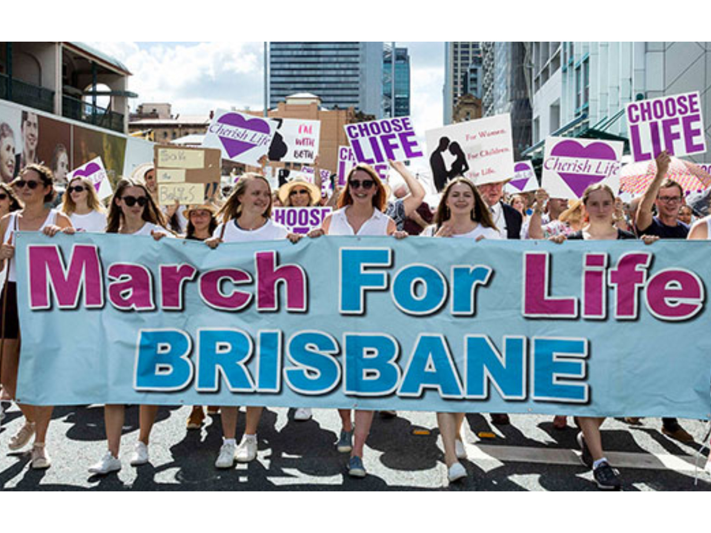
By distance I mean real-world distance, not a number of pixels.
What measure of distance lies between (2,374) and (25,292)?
65cm

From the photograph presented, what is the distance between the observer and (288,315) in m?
4.60

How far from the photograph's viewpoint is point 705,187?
968cm

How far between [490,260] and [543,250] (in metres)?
0.34

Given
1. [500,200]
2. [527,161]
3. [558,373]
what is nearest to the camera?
[558,373]

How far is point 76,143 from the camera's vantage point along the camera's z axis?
1182 inches

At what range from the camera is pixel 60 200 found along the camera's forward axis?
10662mm

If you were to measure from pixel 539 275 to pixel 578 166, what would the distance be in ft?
8.79

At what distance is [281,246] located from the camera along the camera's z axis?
15.3 ft

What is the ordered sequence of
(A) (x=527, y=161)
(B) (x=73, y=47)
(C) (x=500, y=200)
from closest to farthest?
(C) (x=500, y=200)
(A) (x=527, y=161)
(B) (x=73, y=47)

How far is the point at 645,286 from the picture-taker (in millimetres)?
4370

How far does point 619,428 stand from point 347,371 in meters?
2.52

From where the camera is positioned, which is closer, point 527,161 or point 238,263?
point 238,263

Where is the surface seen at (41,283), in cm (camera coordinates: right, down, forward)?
(-205, 11, 467)

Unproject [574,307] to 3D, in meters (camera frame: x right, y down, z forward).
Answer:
(1.37, 0.26, 4.41)

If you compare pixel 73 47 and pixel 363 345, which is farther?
pixel 73 47

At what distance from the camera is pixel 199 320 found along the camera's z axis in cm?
465

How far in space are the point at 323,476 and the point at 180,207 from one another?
4.13 m

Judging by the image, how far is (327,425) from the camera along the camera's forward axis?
18.7 feet

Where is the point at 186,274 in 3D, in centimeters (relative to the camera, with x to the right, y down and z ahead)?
(-112, 5, 470)

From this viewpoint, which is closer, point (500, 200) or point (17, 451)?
point (17, 451)

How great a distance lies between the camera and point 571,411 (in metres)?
4.36

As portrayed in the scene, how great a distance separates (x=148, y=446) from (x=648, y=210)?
402 centimetres
